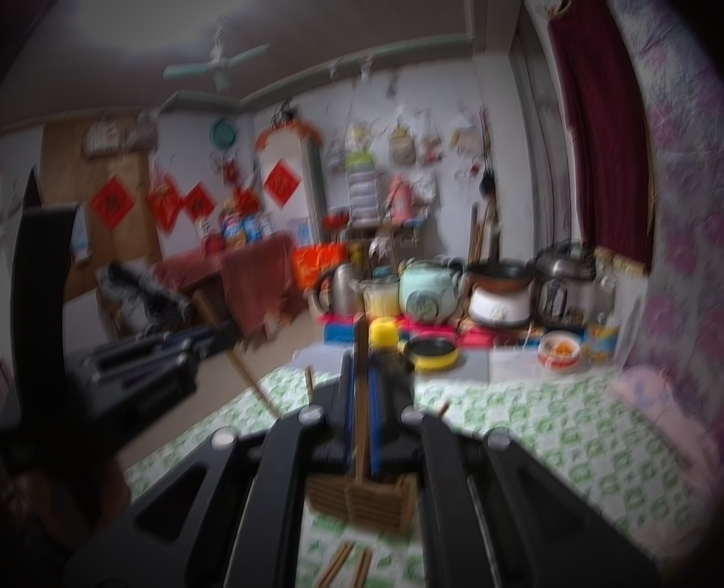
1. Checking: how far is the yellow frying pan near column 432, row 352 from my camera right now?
71.5 cm
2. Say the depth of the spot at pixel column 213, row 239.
159.5 cm
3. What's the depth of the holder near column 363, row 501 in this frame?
25.8 cm
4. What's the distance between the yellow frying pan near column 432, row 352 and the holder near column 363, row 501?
50.1 cm
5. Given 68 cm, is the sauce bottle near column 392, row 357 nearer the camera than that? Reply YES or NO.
YES
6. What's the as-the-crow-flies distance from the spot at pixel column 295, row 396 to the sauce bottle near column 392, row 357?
41.3 cm
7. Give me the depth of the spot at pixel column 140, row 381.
8.5 cm
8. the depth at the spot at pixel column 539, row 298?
80.3 cm
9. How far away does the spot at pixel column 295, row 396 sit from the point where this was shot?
62.7 cm
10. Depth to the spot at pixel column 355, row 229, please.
224.3 cm
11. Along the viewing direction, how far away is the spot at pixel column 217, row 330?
17.0 cm
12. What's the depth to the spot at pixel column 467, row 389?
57.9 cm
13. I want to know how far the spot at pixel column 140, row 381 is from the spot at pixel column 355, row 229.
222.2 cm
